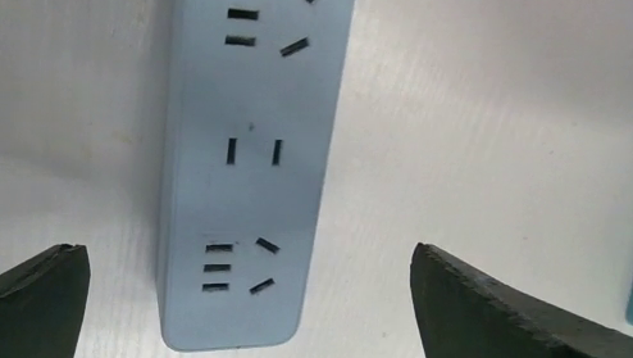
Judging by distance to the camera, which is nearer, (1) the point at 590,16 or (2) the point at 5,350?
(2) the point at 5,350

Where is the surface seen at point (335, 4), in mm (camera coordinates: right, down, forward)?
(4, -47, 154)

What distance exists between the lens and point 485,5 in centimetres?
20.0

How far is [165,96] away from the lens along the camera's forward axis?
0.17 m

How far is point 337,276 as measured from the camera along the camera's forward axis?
0.22 meters

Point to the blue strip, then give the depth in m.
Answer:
(254, 132), 0.158 m

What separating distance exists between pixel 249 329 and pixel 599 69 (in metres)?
0.16

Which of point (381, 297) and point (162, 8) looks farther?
point (381, 297)

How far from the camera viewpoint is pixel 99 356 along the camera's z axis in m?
0.19

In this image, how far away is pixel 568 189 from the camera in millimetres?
244

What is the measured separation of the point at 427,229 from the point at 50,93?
0.473 feet

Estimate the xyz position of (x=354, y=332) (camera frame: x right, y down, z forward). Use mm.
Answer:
(14, 61, 230)

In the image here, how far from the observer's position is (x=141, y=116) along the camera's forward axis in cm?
16.7

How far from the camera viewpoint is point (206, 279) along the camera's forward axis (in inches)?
6.61

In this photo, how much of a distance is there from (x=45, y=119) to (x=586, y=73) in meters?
0.19

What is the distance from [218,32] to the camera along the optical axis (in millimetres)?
146

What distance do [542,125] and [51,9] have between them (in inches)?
7.04

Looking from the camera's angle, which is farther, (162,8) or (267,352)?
(267,352)
